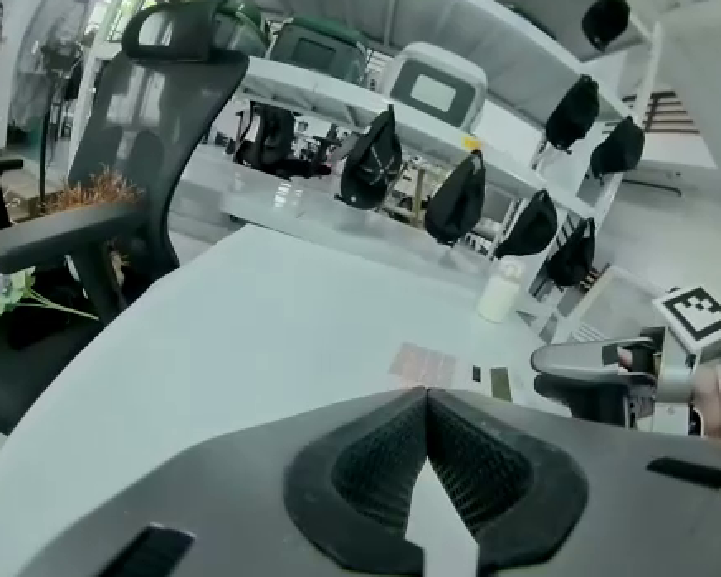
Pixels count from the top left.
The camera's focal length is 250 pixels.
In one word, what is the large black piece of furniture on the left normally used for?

Sitting

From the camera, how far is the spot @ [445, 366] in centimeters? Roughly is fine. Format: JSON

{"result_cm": 30}

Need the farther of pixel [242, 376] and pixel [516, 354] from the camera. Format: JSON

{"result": "pixel [516, 354]"}

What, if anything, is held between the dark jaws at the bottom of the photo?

The jaw tips are closed together with no object visible between them.

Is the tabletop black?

No, it is white.

